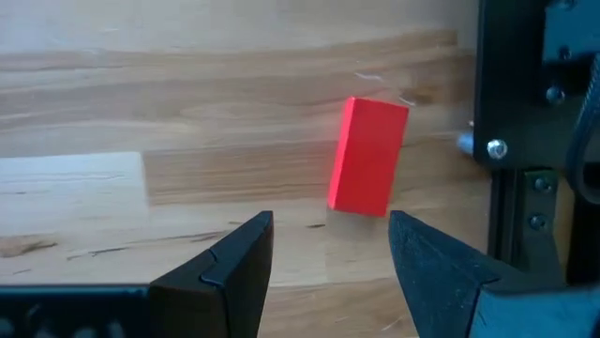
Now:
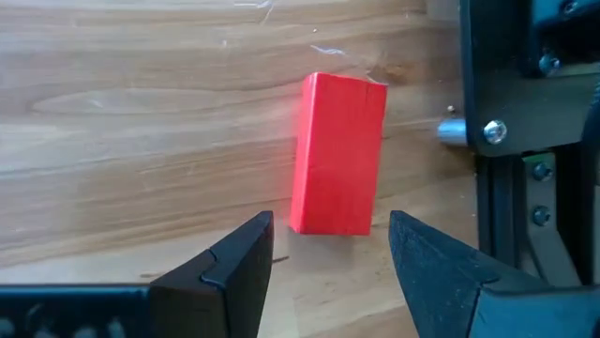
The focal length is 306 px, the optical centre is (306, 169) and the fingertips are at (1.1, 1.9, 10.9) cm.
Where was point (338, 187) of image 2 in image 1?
[363, 181]
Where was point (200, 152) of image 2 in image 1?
[271, 146]
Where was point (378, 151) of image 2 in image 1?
[396, 157]
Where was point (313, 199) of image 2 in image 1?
[344, 188]
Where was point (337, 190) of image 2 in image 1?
[362, 183]
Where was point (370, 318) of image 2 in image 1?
[386, 280]
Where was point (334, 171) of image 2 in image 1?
[361, 169]
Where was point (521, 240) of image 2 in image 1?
[519, 241]
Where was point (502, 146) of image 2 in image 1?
[503, 162]
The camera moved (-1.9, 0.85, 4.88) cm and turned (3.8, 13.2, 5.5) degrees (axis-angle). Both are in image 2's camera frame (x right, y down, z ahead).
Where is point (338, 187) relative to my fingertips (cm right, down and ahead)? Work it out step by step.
Match in image 1: (363, 181)
Lens distortion: small
Without the rotation = (363, 181) rotated by (-3.8, -13.2, -5.5) degrees = (294, 199)
Parallax in x = 294 - 338 = -44 px
Pixels from centre = 294 - 306 = -12 px
Depth = (focal length · move right - pixels from centre · move ahead) / parallax = (306 · (-1.9) - (-12) · 4.88) / (-44) = (-581.4 - (-58.56)) / (-44) = -522.84 / (-44) = 11.9 cm
Right of the camera = (x - centre x) · depth / focal length = (338 - 306) · 11.9 / 306 = 1.2 cm
Down from the camera = (y - centre y) · depth / focal length = (187 - 169) · 11.9 / 306 = 0.7 cm
From the fingertips = (right, down, depth) - fingertips = (1.2, 0.7, 11.9) - (1.1, 1.9, 10.9) = (0.1, -1.2, 1.0) cm
Is that point where the fingertips would close? maybe
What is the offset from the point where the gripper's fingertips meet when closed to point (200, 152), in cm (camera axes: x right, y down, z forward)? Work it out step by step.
Match in image 1: (271, 146)
Lens distortion: small
Without the rotation = (271, 146) rotated by (-3.8, -13.2, -5.5) degrees = (195, 173)
Parallax in y = 173 - 152 = 21 px
Pixels from centre = 173 - 169 = 4 px
Depth = (focal length · move down - pixels from centre · move ahead) / parallax = (306 · 0.85 - 4 · 4.88) / 21 = (260.1 - 19.52) / 21 = 240.58 / 21 = 11.5 cm
Right of the camera = (x - centre x) · depth / focal length = (200 - 306) · 11.5 / 306 = -4.0 cm
Down from the camera = (y - centre y) · depth / focal length = (152 - 169) · 11.5 / 306 = -0.6 cm
From the fingertips = (right, down, depth) - fingertips = (-4.0, -0.6, 11.5) - (1.1, 1.9, 10.9) = (-5.1, -2.5, 0.6) cm
Is that point where the fingertips would close? no
